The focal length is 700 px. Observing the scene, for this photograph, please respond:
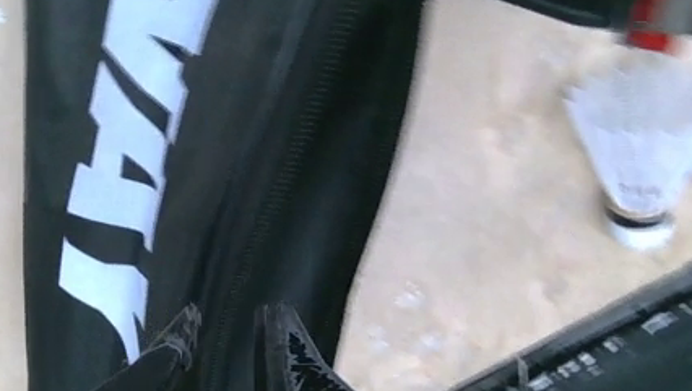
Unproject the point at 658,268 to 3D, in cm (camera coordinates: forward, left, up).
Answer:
(36.0, -15.3, -3.6)

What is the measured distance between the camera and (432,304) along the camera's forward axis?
323 millimetres

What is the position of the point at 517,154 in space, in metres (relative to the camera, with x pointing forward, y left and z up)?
(0.320, -0.075, 0.018)

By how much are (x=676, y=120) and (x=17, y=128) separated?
0.292m

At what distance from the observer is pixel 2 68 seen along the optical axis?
0.244 meters

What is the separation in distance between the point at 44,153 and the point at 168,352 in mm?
159

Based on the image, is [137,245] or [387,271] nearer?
[137,245]

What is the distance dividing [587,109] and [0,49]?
24.7cm

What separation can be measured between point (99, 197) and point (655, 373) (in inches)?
11.45

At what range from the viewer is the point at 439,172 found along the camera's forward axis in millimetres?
310

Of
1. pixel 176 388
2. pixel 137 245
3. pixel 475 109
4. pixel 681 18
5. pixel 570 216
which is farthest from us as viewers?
pixel 570 216

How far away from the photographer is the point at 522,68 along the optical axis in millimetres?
311

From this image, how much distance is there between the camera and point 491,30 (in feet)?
0.992

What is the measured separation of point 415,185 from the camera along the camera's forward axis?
1.009ft

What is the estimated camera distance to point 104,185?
22.9 centimetres

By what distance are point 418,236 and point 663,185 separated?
111mm

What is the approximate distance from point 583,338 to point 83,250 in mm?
244

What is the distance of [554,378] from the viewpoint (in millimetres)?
351

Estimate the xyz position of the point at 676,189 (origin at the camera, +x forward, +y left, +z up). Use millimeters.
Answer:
(324, -146, 3)

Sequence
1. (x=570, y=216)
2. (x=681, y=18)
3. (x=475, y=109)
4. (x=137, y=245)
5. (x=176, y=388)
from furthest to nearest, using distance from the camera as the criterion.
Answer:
(x=570, y=216) → (x=475, y=109) → (x=137, y=245) → (x=681, y=18) → (x=176, y=388)

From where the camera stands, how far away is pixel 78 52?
23.1 centimetres

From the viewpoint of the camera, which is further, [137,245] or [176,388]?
[137,245]

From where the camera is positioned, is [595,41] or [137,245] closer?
[137,245]
